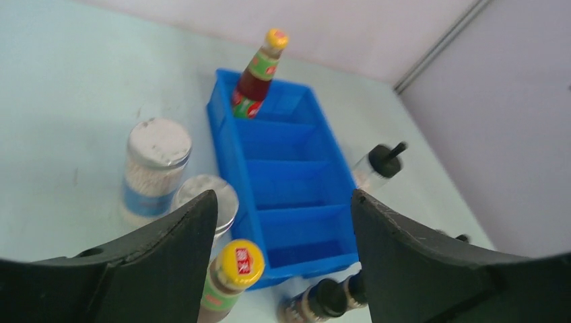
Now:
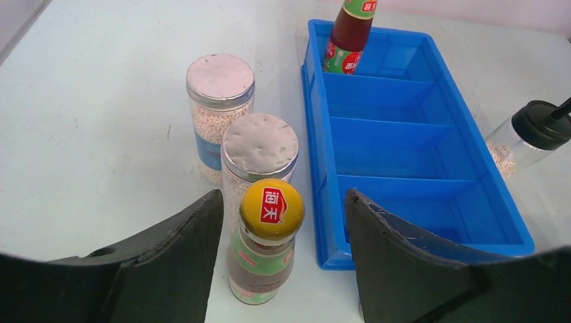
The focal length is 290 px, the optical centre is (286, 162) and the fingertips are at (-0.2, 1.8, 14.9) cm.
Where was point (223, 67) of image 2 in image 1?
[163, 131]
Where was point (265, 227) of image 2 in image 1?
[241, 277]
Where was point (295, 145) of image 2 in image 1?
[235, 200]
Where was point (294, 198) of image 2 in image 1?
[256, 253]
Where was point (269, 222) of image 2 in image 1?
[243, 273]
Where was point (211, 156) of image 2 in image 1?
[142, 206]
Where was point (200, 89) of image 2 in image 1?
[145, 154]
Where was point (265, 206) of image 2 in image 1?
[239, 262]
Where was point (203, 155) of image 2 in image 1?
[132, 205]
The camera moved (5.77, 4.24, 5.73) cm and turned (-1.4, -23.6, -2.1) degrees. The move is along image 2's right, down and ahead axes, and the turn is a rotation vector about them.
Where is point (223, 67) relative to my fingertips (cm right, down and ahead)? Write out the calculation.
Match in image 1: (163, 131)
Lens distortion: small
With the camera's turn undone = (163, 131) rotated by (1.4, 23.6, 2.1) degrees = (290, 124)
Shift in x = 290 − 223 = 67 px
Pixels from centre = 290 − 286 = 4 px
Depth = (focal length × move right − pixels from centre × move ahead) / shift = (290 × 5.77 − 4 × 5.73) / 67 = (1673.3 − 22.92) / 67 = 1650.38 / 67 = 24.6 cm
Right of the camera = (x − centre x) × depth / focal length = (223 − 286) × 24.6 / 290 = -5.3 cm
Down from the camera = (y − centre y) × depth / focal length = (67 − 162) × 24.6 / 290 = -8.1 cm
From the fingertips = (right, down, depth) − fingertips = (-5.3, -8.1, 24.6) − (-0.2, 1.8, 14.9) = (-5.1, -9.9, 9.7) cm
If I closed now, would that point be between the fingertips? no
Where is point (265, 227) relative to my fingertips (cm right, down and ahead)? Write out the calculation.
Match in image 1: (241, 277)
Lens distortion: small
With the camera's turn undone = (241, 277) rotated by (1.4, 23.6, 2.1) degrees = (358, 271)
Shift in x = 358 − 265 = 93 px
Pixels from centre = 358 − 286 = 72 px
Depth = (focal length × move right − pixels from centre × move ahead) / shift = (290 × 5.77 − 72 × 5.73) / 93 = (1673.3 − 412.56) / 93 = 1260.74 / 93 = 13.6 cm
Right of the camera = (x − centre x) × depth / focal length = (265 − 286) × 13.6 / 290 = -1.0 cm
Down from the camera = (y − centre y) × depth / focal length = (227 − 162) × 13.6 / 290 = 3.0 cm
From the fingertips = (right, down, depth) − fingertips = (-1.0, 3.0, 13.6) − (-0.2, 1.8, 14.9) = (-0.8, 1.2, -1.3) cm
If I closed now, would that point be between the fingertips? yes
